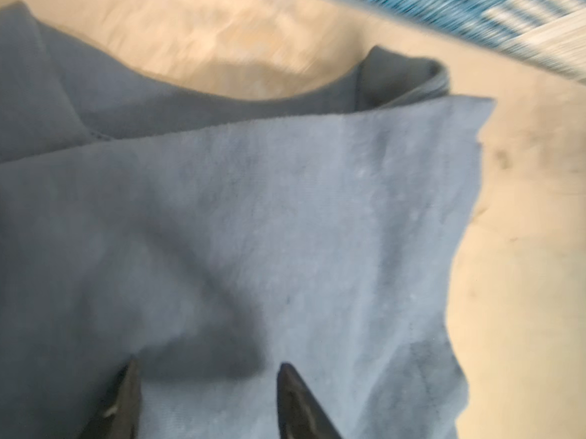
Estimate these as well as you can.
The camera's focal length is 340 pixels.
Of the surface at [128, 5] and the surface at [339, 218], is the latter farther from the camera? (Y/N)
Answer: Y.
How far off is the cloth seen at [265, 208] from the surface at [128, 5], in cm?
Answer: 7.3 cm.
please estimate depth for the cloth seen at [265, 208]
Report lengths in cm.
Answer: 10.9 cm.
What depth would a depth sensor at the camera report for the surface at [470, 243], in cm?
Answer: 23.1 cm.
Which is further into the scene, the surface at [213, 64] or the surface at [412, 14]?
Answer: The surface at [412, 14].
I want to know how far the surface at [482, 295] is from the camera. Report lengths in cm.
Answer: 23.7 cm.
